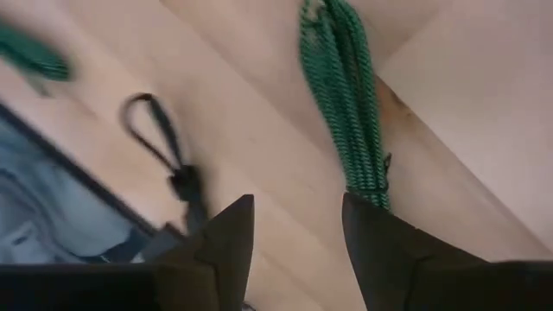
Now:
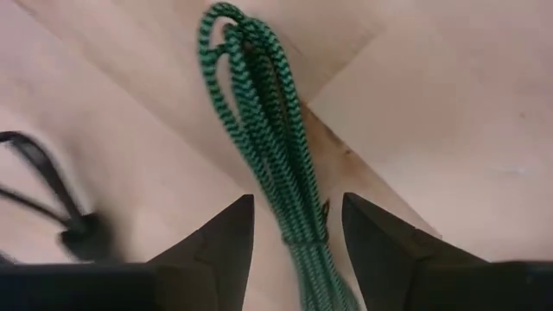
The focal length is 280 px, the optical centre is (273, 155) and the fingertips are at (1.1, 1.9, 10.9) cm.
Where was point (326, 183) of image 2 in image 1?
[388, 140]
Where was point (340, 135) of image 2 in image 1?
[404, 99]
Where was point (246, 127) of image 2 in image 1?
[330, 91]
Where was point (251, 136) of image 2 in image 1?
[334, 101]
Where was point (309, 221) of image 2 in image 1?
[372, 173]
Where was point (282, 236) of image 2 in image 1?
[348, 184]
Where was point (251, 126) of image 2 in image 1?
[335, 91]
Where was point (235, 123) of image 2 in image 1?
[322, 89]
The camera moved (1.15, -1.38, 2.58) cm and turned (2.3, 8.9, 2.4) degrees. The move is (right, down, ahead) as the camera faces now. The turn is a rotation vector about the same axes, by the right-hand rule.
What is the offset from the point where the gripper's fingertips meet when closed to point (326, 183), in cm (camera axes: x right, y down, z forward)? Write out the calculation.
Same point in image 1: (388, 140)
Lens distortion: small
Without the rotation = (388, 140) rotated by (-2.3, -8.9, -2.4) degrees = (339, 148)
Disparity in y = 148 − 183 = -35 px
Pixels from centre = 148 − 155 = -7 px
Depth = (focal length × move down − pixels from centre × move ahead) / disparity = (280 × (-1.38) − (-7) × 2.58) / (-35) = (-386.4 − (-18.06)) / (-35) = -368.34 / (-35) = 10.5 cm
Right of the camera = (x − centre x) × depth / focal length = (326 − 273) × 10.5 / 280 = 2.0 cm
Down from the camera = (y − centre y) × depth / focal length = (183 − 155) × 10.5 / 280 = 1.1 cm
Offset = (right, down, depth) − fingertips = (2.0, 1.1, 10.5) − (1.1, 1.9, 10.9) = (0.9, -0.8, -0.4) cm
Between the fingers? yes
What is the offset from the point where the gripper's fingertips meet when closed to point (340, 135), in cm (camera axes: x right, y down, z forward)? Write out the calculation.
Same point in image 1: (404, 99)
Lens distortion: small
Without the rotation = (404, 99) rotated by (-2.3, -8.9, -2.4) degrees = (351, 109)
Disparity in y = 109 − 135 = -26 px
Pixels from centre = 109 − 155 = -46 px
Depth = (focal length × move down − pixels from centre × move ahead) / disparity = (280 × (-1.38) − (-46) × 2.58) / (-26) = (-386.4 − (-118.68)) / (-26) = -267.72 / (-26) = 10.3 cm
Right of the camera = (x − centre x) × depth / focal length = (340 − 273) × 10.3 / 280 = 2.5 cm
Down from the camera = (y − centre y) × depth / focal length = (135 − 155) × 10.3 / 280 = -0.7 cm
Offset = (right, down, depth) − fingertips = (2.5, -0.7, 10.3) − (1.1, 1.9, 10.9) = (1.4, -2.6, -0.6) cm
Between the fingers? no
